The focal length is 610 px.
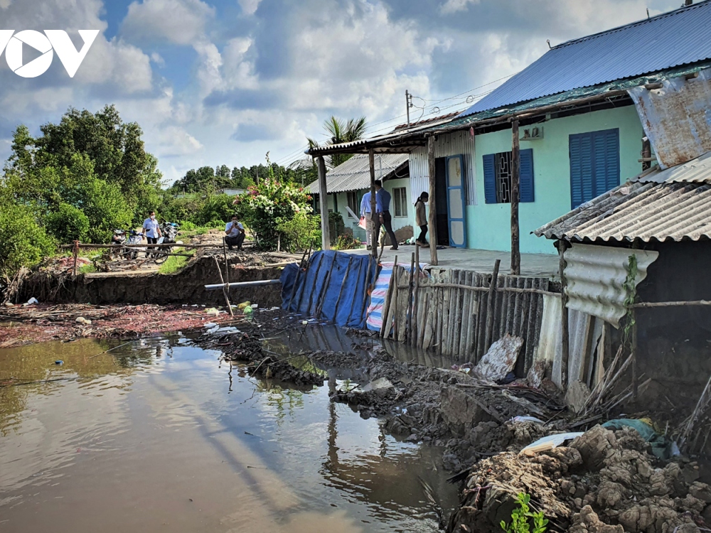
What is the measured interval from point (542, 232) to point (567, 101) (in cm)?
268

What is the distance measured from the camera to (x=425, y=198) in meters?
14.9

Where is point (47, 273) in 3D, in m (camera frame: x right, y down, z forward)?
(-9.58, 0.23, 19.06)

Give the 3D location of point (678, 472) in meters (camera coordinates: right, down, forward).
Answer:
(2.64, 1.68, 5.00)

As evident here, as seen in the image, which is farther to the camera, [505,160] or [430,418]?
[505,160]

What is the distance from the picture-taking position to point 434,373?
368 inches

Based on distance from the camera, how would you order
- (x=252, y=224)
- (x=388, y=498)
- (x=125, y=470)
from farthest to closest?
(x=252, y=224) > (x=125, y=470) > (x=388, y=498)

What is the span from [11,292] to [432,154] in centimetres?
1457

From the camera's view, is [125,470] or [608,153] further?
[608,153]

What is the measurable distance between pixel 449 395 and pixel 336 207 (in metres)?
21.9

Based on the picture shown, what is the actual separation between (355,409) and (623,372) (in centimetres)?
366

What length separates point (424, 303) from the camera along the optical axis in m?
11.4

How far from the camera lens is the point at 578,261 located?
734cm

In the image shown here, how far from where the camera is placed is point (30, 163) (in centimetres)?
3125

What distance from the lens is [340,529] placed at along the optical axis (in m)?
5.72

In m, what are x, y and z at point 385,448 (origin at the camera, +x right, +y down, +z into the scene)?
(0.35, 2.19, 7.34)

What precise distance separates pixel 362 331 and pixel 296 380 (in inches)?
119

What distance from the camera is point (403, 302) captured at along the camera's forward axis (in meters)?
12.0

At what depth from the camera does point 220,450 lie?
7.64 m

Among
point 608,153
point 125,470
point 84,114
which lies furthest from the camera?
point 84,114

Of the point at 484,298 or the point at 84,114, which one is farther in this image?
the point at 84,114

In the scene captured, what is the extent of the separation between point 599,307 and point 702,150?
8.87 ft

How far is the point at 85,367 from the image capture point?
39.7ft
